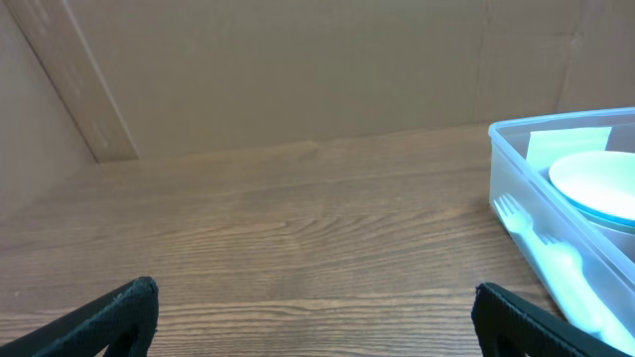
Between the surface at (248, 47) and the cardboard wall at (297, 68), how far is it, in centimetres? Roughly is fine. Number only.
9
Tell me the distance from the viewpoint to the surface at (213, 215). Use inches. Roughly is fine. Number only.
18
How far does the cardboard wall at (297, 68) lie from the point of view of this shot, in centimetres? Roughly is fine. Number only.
55
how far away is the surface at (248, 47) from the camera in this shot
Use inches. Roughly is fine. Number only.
21
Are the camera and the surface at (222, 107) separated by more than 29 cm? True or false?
True.
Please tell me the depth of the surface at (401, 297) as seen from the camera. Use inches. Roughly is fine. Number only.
12
